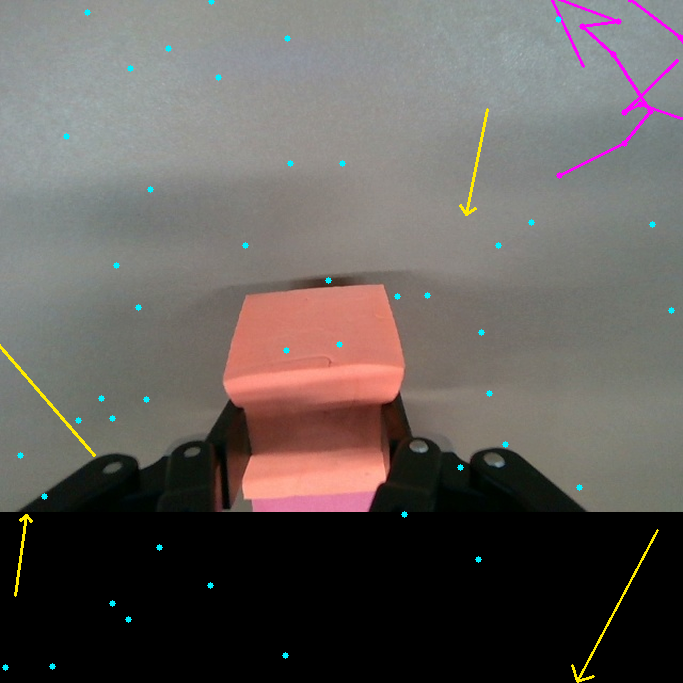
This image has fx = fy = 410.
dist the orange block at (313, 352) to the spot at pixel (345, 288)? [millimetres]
Estimated: 52 mm.
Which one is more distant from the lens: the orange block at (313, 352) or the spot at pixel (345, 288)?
My answer is the spot at pixel (345, 288).
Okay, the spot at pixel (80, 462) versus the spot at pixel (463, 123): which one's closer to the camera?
It looks like the spot at pixel (463, 123) is nearer.
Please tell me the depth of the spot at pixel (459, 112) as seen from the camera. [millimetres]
Estimated at 190 mm.
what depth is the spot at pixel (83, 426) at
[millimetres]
Estimated at 248 mm.
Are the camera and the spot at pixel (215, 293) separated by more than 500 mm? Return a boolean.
false
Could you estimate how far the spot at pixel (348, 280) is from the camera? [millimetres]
Around 216 mm.
